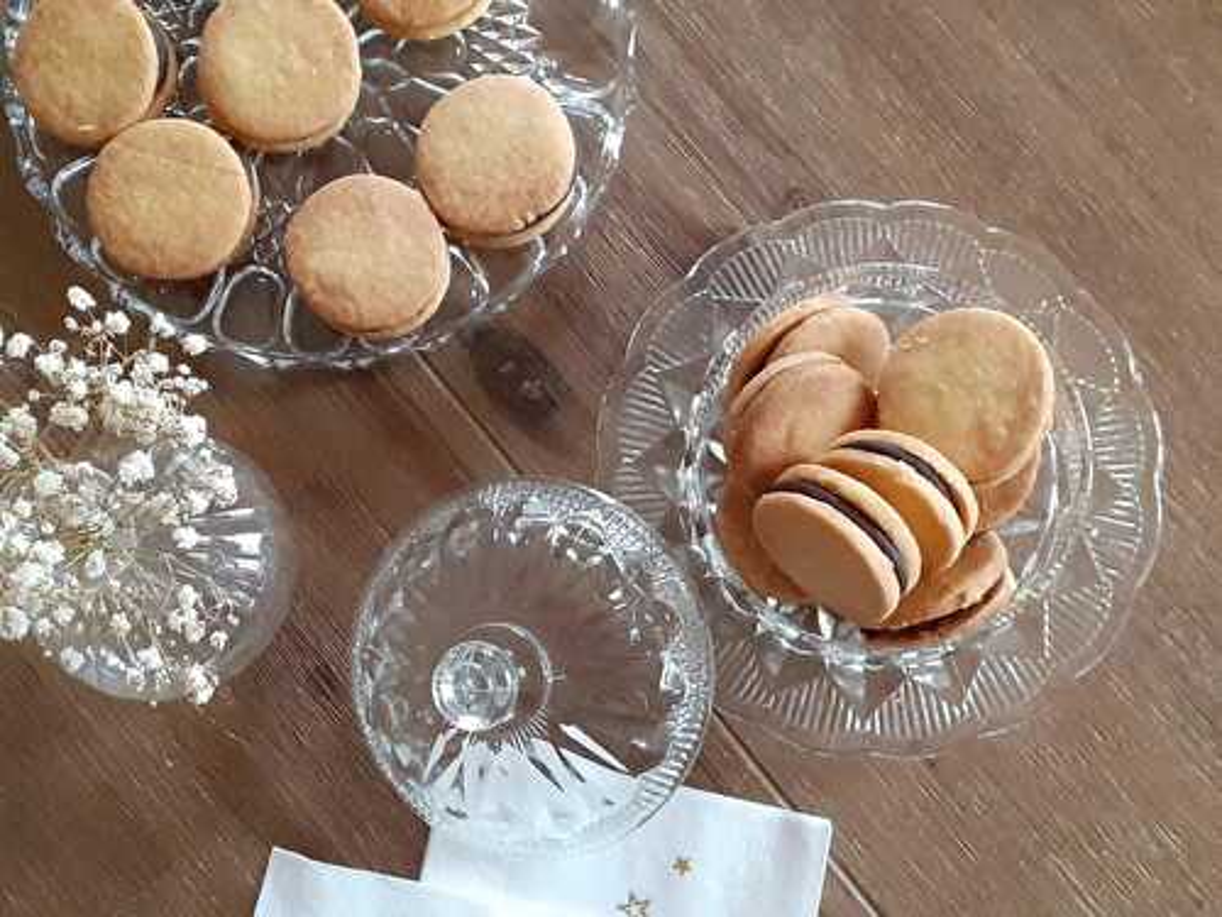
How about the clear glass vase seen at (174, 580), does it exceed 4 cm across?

Yes

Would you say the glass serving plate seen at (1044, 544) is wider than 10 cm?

Yes

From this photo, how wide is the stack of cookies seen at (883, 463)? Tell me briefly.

Something like 10.2 cm.

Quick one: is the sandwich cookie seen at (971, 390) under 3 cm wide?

No

